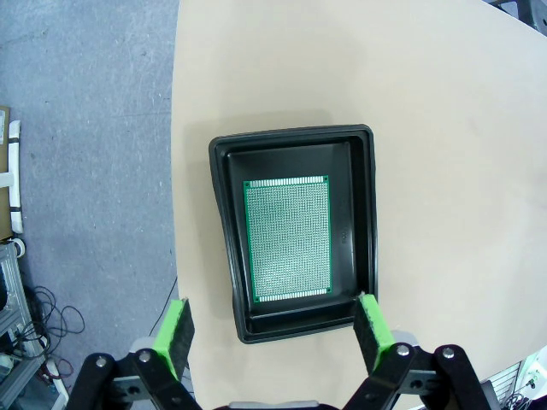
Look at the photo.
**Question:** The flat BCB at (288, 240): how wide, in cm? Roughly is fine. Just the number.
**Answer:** 8

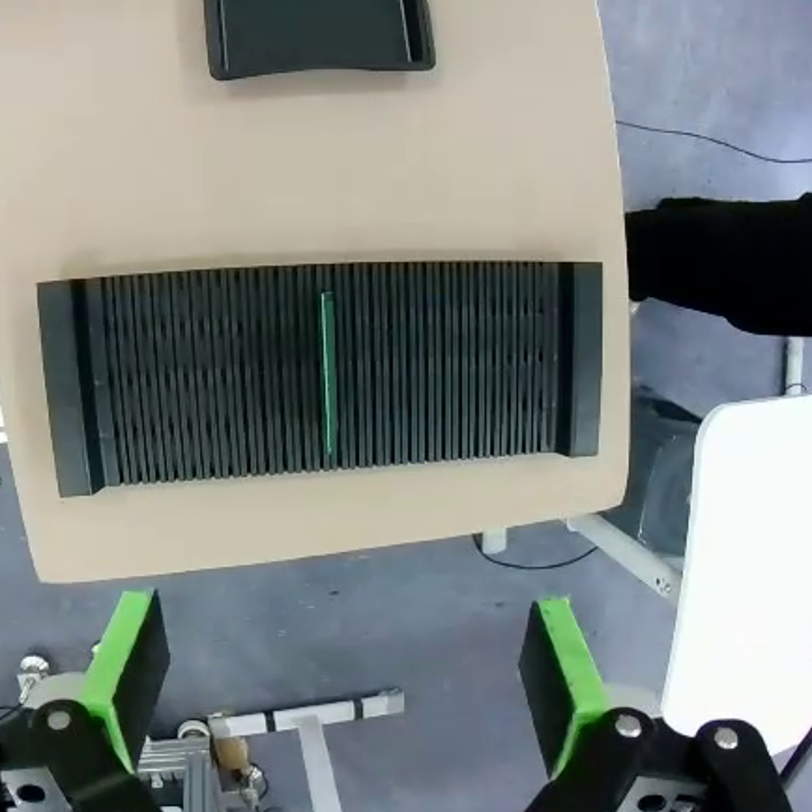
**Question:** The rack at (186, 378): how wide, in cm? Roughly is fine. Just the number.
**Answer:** 18

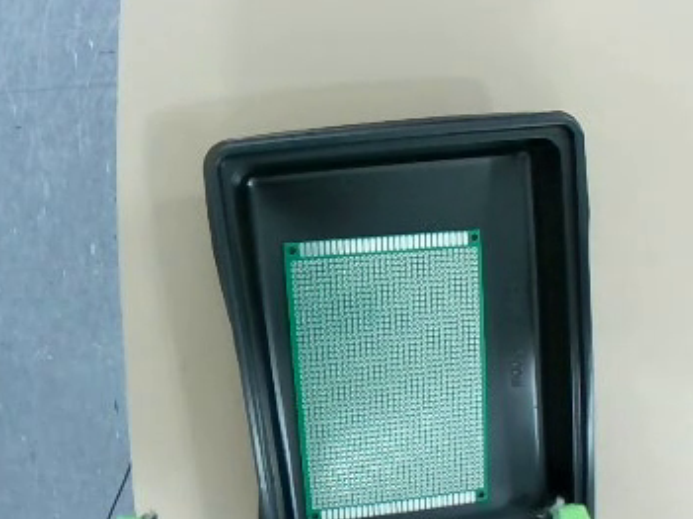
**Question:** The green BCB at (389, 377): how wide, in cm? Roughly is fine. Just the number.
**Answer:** 8

